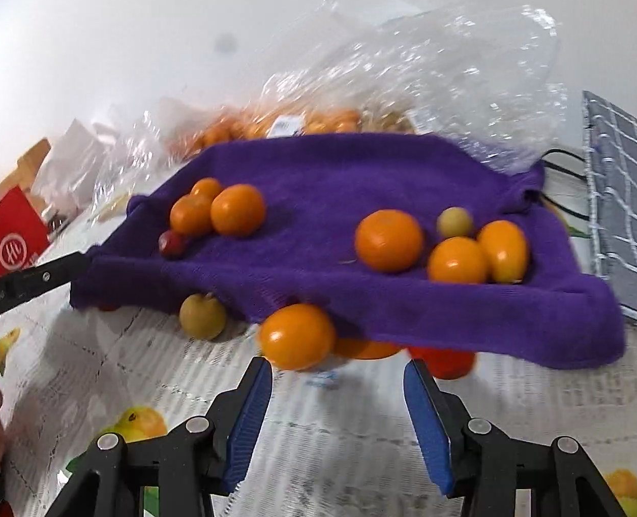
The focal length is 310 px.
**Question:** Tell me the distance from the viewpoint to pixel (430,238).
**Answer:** Roughly 7.7 in.

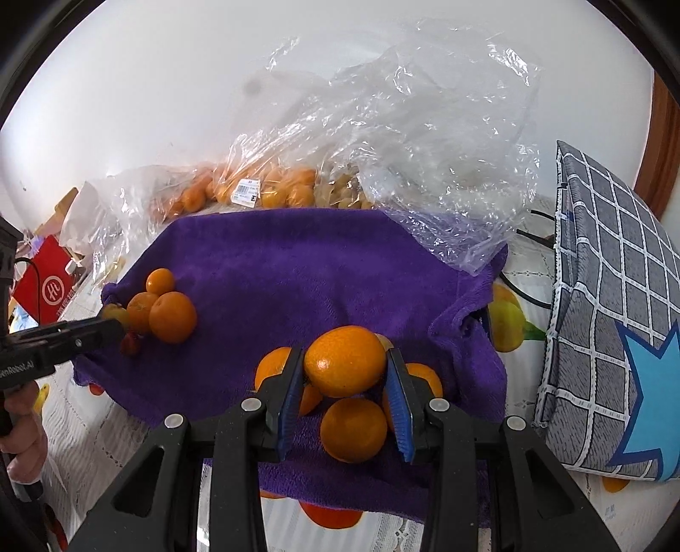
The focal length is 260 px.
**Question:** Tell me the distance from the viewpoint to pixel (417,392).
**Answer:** Roughly 3.5 in.

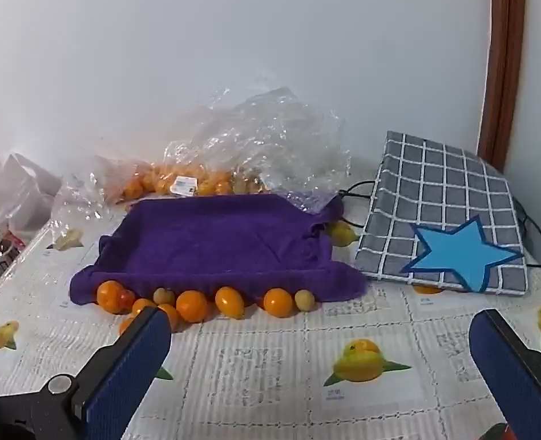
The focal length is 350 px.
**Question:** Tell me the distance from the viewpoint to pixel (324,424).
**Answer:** Roughly 11.0 in.

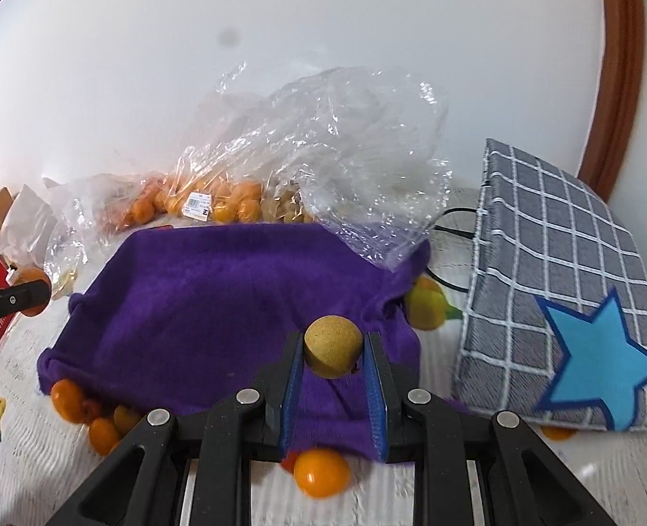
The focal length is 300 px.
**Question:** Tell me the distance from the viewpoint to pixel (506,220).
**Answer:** Roughly 9.8 in.

